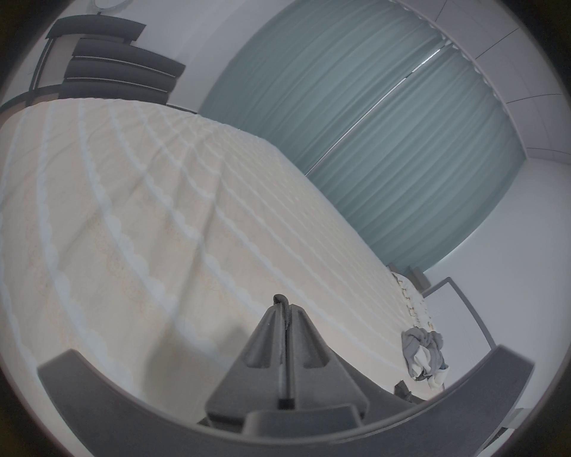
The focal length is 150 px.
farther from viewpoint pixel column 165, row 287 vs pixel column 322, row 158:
Pixel column 322, row 158
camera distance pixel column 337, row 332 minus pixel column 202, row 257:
7 centimetres
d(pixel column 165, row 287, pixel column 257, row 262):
14 centimetres
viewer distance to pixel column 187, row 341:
11 centimetres
